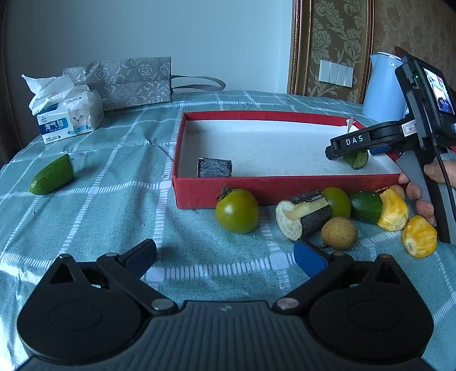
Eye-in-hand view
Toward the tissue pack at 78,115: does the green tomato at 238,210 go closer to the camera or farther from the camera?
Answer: Farther
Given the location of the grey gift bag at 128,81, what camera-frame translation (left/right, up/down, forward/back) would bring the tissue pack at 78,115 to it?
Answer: 49 millimeters to the right, 119 millimeters up, 111 millimeters forward
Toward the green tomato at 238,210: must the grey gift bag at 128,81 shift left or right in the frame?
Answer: Right
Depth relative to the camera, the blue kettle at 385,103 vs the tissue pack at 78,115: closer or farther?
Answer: Farther
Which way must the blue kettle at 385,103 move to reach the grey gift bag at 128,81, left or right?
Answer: Left
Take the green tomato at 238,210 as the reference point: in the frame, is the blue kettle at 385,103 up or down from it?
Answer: Up
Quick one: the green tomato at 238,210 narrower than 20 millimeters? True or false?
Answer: False
